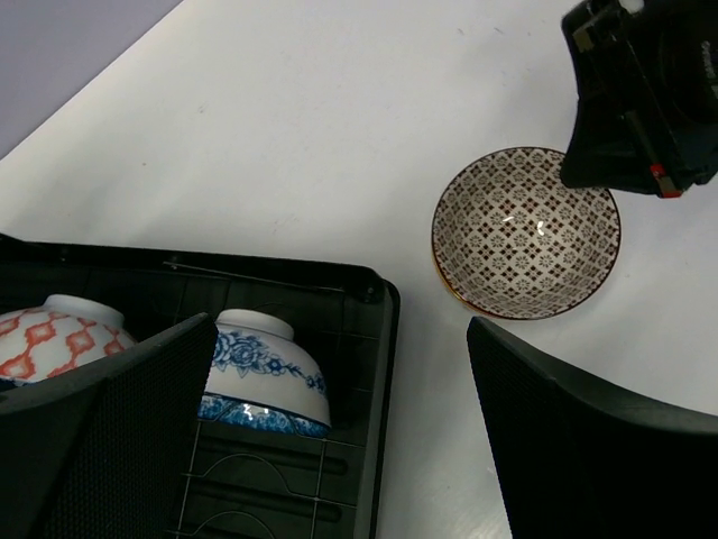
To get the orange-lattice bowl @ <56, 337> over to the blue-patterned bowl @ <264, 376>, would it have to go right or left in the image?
right
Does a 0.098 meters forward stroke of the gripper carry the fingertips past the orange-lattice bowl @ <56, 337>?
yes
